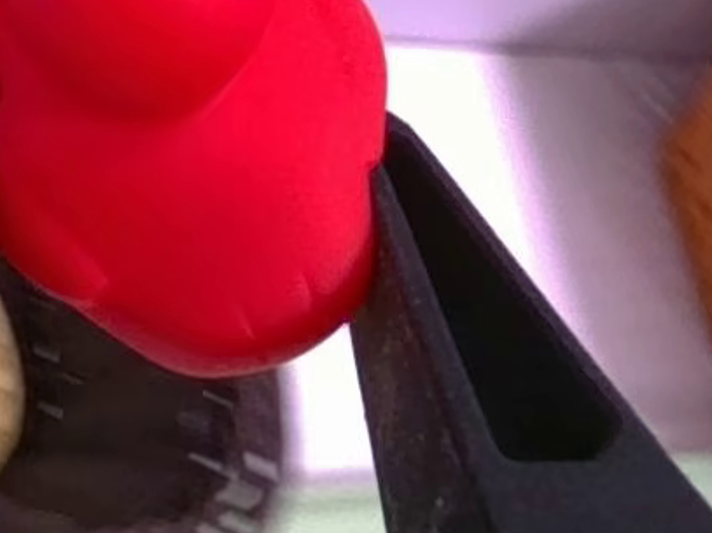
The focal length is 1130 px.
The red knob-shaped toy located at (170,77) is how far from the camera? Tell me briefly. It's roughly 94 mm from the lens.
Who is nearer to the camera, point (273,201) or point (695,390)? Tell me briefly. Point (273,201), I think.
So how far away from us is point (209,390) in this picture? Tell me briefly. Roughly 264 mm from the viewpoint.
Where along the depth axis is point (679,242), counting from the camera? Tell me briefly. 483 mm.
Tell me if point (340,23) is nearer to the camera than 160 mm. yes
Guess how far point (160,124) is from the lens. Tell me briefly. It's about 99 mm away.
